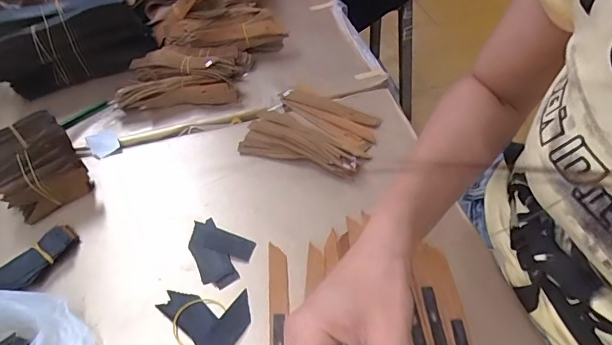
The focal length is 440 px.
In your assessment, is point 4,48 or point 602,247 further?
point 4,48

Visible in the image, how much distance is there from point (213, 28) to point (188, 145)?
0.18 m

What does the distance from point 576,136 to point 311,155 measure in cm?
28.0

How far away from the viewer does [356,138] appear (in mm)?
507

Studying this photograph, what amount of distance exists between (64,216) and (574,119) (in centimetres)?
46.0

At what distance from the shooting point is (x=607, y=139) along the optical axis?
230 millimetres

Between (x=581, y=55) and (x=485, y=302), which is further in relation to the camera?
(x=485, y=302)

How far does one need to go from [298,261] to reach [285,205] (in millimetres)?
63

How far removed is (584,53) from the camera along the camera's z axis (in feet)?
0.81

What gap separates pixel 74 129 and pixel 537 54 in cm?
49.7

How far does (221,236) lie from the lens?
0.43 meters

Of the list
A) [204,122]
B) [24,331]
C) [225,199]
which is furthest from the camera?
[204,122]

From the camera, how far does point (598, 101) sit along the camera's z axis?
0.23 metres

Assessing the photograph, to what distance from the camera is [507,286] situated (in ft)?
1.35

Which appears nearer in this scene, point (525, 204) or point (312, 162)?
point (525, 204)

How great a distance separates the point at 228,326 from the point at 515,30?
13.04 inches

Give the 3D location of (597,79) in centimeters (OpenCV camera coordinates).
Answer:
(14.7, -4.7, 23.5)

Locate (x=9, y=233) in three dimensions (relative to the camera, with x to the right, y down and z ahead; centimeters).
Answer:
(-33.0, 6.8, 47.2)

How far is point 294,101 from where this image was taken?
0.55 meters

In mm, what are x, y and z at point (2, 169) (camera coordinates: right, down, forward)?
(-304, -3, 423)

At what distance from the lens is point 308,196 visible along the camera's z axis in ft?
1.51

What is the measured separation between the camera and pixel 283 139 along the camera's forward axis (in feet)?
1.64

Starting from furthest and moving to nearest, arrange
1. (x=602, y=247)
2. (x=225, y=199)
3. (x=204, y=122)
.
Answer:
(x=204, y=122), (x=225, y=199), (x=602, y=247)
